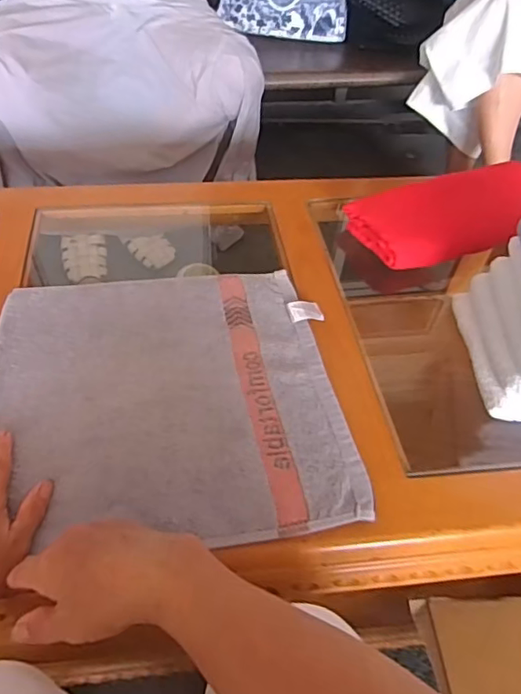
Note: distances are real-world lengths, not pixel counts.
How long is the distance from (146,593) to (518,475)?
0.403 meters

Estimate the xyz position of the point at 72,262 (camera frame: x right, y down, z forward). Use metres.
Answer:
(-0.423, -0.191, 1.218)

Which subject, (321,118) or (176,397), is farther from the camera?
(321,118)

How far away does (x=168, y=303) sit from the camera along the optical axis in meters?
0.671

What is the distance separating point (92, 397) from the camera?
1.935 feet

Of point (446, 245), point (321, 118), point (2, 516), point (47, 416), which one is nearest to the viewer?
point (2, 516)

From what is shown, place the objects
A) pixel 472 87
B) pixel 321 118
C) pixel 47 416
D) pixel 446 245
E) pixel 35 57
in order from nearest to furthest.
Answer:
pixel 47 416
pixel 446 245
pixel 35 57
pixel 472 87
pixel 321 118

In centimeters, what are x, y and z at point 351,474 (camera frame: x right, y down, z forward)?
(8.3, 11.7, 56.7)

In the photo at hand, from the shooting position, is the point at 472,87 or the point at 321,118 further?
the point at 321,118

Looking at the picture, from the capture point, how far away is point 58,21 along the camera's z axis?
1032mm

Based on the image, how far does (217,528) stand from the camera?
52.2 centimetres

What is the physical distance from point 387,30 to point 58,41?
0.837m

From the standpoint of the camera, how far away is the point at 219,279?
70.9 cm

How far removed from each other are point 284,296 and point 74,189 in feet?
1.389

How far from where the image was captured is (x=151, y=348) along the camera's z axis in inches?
24.89

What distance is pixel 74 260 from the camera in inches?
48.08

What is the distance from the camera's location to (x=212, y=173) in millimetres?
1241

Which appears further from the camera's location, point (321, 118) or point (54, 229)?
point (321, 118)

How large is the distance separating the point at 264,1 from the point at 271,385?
3.764 ft

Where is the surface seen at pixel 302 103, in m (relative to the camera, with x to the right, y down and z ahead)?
(0.104, -0.609, 1.353)

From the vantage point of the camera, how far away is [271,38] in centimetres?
138.9

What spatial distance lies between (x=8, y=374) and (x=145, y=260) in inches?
26.60

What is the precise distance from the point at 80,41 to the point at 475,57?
78.9cm
